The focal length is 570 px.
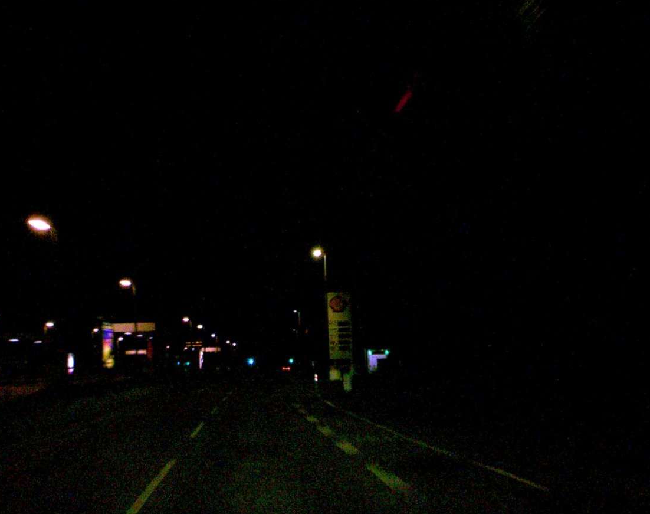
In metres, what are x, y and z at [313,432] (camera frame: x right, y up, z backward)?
(-0.22, -3.76, -12.19)

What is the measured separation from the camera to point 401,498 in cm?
597

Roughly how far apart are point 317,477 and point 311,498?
1136mm

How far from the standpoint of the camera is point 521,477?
6.83 meters

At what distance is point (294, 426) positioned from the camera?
13457 mm

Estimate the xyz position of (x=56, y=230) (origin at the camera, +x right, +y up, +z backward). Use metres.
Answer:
(-6.84, 0.74, -14.18)

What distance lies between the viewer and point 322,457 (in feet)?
28.5

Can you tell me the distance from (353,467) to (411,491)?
1548 millimetres

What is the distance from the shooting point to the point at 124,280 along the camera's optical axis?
23.8 meters

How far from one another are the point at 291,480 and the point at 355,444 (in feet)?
11.5

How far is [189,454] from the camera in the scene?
8978 millimetres

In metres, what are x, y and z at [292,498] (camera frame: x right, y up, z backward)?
(-0.33, -2.60, -5.97)

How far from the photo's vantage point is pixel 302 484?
664 centimetres

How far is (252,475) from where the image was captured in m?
7.24

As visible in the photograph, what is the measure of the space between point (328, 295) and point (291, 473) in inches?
1252

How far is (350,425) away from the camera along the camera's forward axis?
13.7 m

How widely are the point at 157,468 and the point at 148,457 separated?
96 cm
